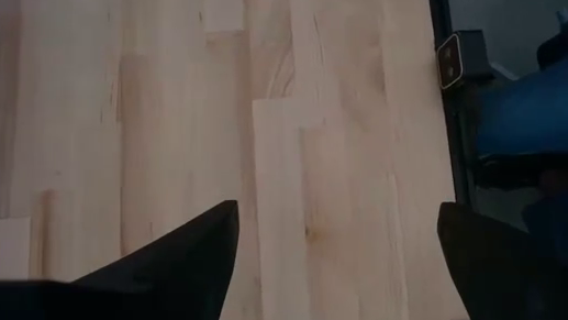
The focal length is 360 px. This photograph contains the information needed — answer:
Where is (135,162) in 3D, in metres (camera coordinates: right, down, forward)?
(-0.151, 0.002, 0.375)

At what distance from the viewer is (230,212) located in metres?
0.097

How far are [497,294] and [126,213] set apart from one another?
35.7cm

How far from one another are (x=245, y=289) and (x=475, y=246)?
29.5 cm

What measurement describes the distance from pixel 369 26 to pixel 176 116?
8.87 inches

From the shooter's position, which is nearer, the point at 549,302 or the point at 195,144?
the point at 549,302

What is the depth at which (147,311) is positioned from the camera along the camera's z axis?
0.059 meters

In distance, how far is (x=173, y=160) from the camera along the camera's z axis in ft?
1.219

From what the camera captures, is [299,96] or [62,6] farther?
[62,6]

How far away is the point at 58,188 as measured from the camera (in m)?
0.377

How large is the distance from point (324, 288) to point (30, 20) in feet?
1.399

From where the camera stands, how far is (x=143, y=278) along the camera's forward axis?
0.062m

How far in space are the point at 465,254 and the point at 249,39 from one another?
34.4cm

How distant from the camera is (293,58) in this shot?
37.7 cm

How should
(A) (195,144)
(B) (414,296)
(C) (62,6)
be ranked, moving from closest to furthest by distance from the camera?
(B) (414,296) → (A) (195,144) → (C) (62,6)

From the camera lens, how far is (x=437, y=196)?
34.4 cm

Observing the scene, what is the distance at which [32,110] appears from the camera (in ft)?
1.287

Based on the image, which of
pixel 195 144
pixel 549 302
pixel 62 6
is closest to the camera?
pixel 549 302

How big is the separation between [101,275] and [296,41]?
0.350 m

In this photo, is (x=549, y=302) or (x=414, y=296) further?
(x=414, y=296)

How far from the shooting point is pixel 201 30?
0.390 meters

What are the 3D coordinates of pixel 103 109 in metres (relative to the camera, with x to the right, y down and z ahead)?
(-0.188, -0.053, 0.386)

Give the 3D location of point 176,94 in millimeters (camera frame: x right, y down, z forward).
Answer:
(-112, -69, 382)
